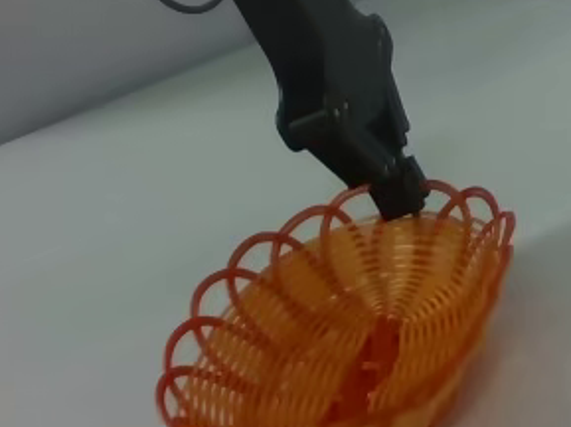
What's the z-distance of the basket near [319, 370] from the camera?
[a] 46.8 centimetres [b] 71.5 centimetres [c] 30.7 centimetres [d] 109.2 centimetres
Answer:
[a]
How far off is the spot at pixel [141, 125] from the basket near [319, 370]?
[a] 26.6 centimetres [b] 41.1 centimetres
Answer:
[b]
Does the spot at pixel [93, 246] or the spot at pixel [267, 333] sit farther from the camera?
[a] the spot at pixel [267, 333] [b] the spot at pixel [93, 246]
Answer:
[b]
